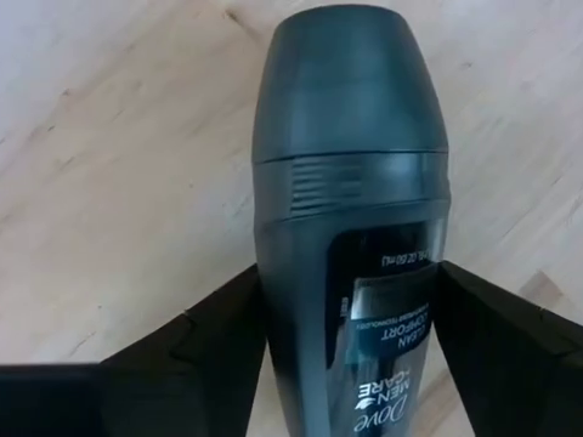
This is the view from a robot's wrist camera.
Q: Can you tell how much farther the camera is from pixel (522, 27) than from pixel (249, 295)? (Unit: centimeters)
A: approximately 2.9 cm
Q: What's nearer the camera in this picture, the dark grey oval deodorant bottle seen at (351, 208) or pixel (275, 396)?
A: the dark grey oval deodorant bottle seen at (351, 208)
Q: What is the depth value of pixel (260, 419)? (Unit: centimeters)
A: approximately 11.4 cm
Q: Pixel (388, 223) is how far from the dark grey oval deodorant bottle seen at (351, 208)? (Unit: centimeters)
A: approximately 0.8 cm
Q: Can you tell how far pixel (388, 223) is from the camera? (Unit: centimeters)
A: approximately 8.0 cm
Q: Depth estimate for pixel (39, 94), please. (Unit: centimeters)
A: approximately 11.9 cm
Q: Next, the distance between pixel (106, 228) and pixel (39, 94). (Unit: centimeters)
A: approximately 4.4 cm
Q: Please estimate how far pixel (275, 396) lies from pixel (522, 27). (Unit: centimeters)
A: approximately 13.2 cm
